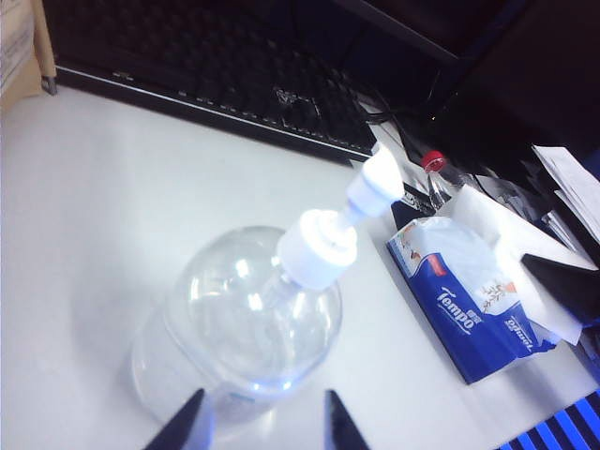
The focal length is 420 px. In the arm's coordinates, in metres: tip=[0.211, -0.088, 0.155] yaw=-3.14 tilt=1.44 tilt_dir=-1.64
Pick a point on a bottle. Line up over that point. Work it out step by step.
Bottle: pixel (248, 319)
Going straight down, the gripper lands: below the image
Gap right in the image ≈ 0.014 m
Gap up in the image ≈ 0.067 m
Image right, in the arm's axes = (cos(yaw), sin(yaw)) = (cos(-3.14), sin(-3.14)) = (-1.000, -0.002)
Image up, in the arm's axes = (-sin(yaw), cos(yaw)) = (0.002, -1.000)
Move = gap right × image right + gap up × image up = 0.014 × (-1.000, -0.002) + 0.067 × (0.002, -1.000) = (-0.014, -0.067) m
Goal = tip + move = (0.211, -0.088) + (-0.014, -0.067) = (0.197, -0.155) m
Distance to move = √((-0.014)² + (-0.067)²) = 0.068 m
Lined up already (within 0.02 m)? 0.068 ≥ 0.02, so no
